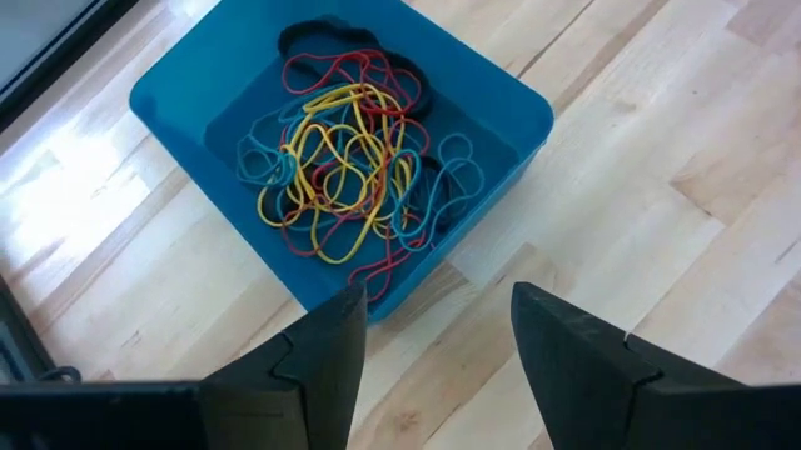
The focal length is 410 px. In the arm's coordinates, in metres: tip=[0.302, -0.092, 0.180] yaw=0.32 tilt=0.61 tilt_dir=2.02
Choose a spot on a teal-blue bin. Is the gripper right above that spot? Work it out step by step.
Teal-blue bin: pixel (209, 88)
Going straight down, the gripper lands at: (442, 322)
Gap right in the picture ≈ -0.191 m
Gap up in the picture ≈ 0.193 m
Picture right, in the arm's axes = (cos(yaw), sin(yaw)) = (cos(0.32), sin(0.32)) = (0.949, 0.315)
Picture up, in the arm's axes = (-sin(yaw), cos(yaw)) = (-0.315, 0.949)
Move = gap right × picture right + gap up × picture up = -0.191 × (0.949, 0.315) + 0.193 × (-0.315, 0.949) = (-0.242, 0.123) m
New position = tip + move = (0.302, -0.092) + (-0.242, 0.123) = (0.060, 0.031) m
Distance to move = √((-0.242)² + 0.123²) = 0.271 m
Lined up (within 0.02 m)? 0.271 ≥ 0.02, so no
